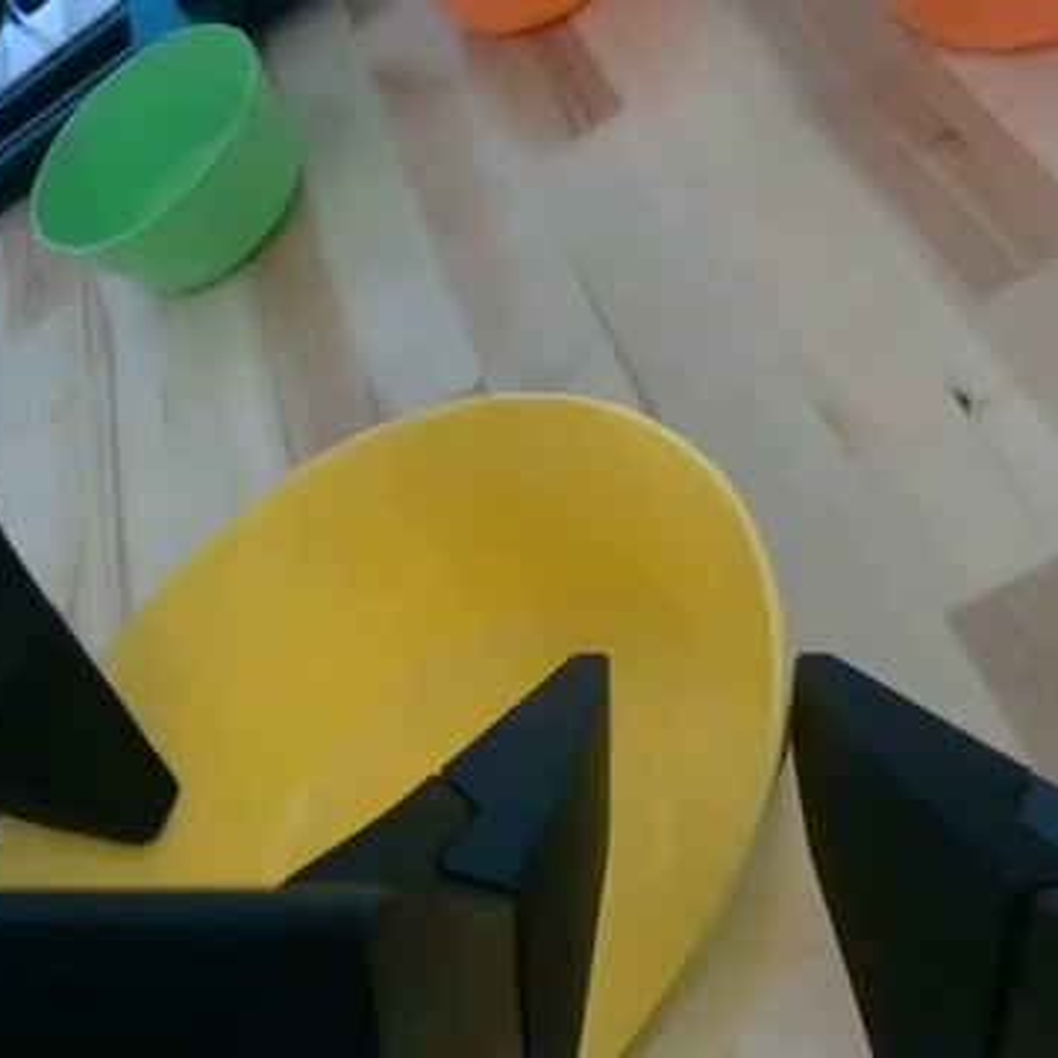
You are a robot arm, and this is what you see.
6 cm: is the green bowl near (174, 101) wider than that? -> yes
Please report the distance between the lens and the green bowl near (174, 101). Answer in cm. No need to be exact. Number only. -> 43
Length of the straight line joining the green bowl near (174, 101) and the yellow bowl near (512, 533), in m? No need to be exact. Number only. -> 0.38
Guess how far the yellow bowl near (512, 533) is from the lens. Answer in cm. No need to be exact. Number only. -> 16
